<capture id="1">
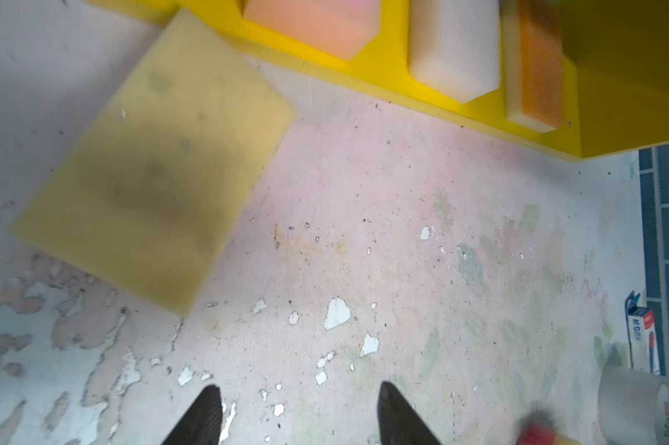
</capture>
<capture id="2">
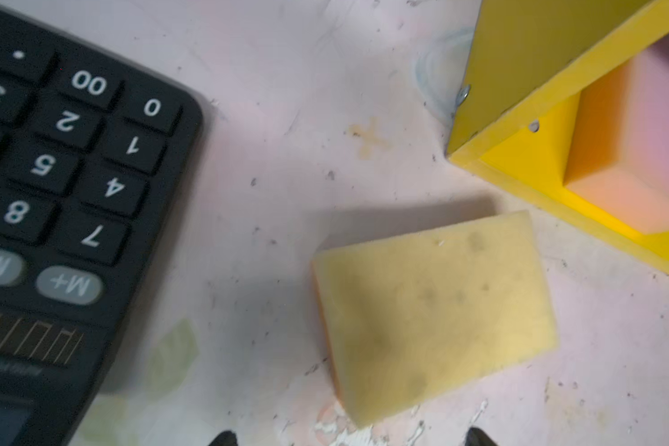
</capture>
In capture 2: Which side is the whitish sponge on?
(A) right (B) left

A

